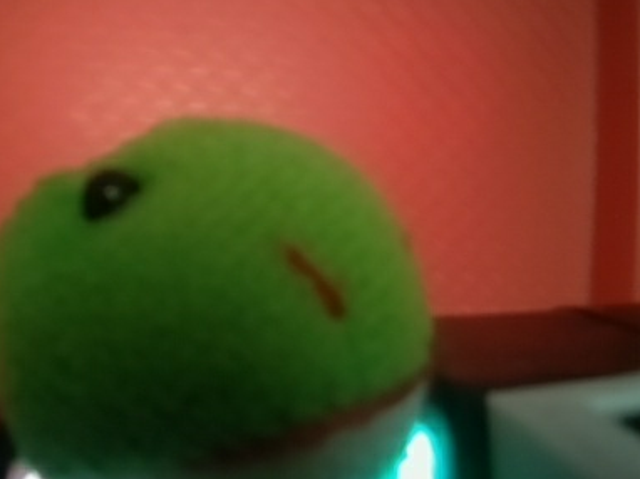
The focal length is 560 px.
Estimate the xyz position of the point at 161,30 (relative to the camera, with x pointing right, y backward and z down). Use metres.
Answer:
(-0.053, -0.181, -0.072)

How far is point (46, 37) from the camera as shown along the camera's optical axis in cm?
17.1

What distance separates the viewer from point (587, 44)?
0.729 ft

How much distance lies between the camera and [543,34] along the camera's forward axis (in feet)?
0.71

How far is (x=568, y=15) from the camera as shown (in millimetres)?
219

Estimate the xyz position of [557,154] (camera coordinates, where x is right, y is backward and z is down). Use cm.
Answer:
(9.1, -22.3, -3.2)

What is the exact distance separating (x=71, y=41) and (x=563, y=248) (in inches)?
7.80

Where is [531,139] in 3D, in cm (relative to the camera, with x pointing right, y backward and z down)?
(8.0, -22.0, -3.8)

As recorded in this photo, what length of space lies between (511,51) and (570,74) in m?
0.03

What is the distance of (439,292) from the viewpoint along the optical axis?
0.22m

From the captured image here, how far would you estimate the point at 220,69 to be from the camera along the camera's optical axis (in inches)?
7.36

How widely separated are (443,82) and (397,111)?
0.02 m

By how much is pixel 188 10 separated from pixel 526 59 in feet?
0.42

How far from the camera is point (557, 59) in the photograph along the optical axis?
8.65 inches

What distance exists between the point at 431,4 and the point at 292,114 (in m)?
0.07

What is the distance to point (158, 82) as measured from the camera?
18.2cm

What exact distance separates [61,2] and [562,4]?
187mm

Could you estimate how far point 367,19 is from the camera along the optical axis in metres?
0.20
